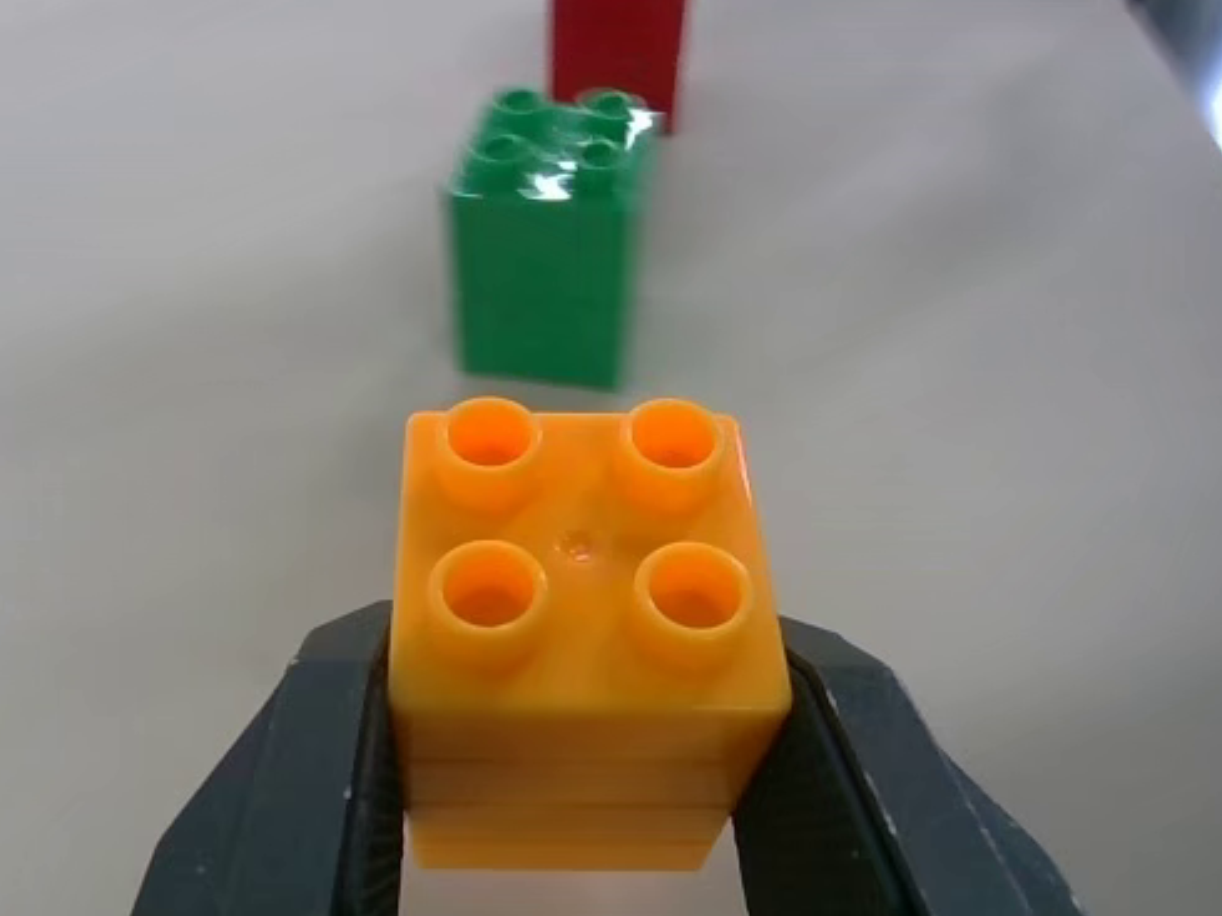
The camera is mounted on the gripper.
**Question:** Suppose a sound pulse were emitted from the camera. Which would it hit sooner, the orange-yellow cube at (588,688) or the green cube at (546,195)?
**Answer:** the orange-yellow cube

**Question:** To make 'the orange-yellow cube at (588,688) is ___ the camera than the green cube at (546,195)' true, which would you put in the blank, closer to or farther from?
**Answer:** closer to

